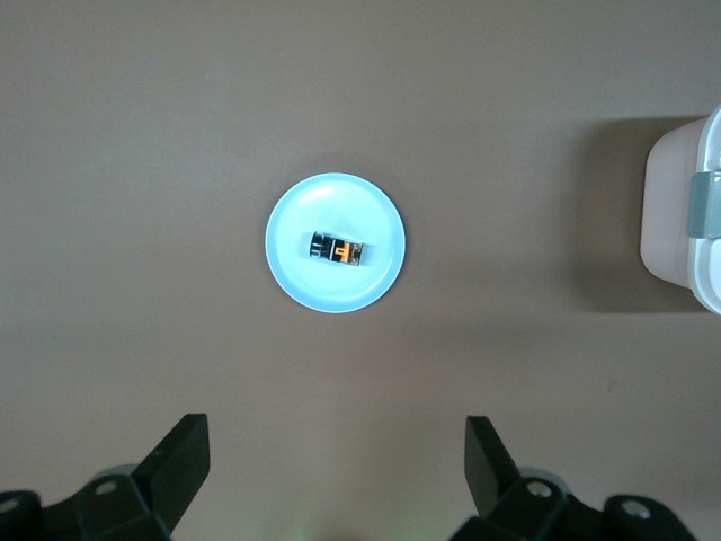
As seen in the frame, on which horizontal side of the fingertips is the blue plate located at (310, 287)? left
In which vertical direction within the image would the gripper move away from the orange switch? down
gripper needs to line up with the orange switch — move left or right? left
